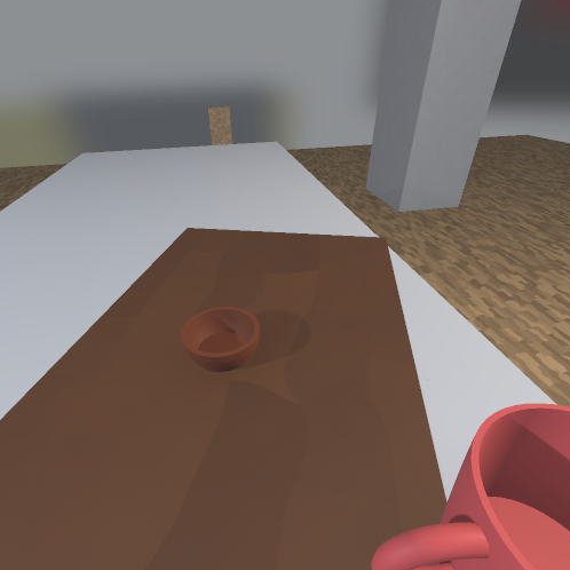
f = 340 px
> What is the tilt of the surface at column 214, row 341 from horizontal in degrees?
1
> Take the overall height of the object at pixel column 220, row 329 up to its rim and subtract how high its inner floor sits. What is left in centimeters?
2.0
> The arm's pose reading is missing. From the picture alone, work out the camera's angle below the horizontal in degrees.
32
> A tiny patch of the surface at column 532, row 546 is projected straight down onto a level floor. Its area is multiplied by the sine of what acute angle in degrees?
90
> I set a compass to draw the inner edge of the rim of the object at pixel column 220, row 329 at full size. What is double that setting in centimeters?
5.2
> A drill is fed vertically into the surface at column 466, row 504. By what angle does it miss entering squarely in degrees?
87
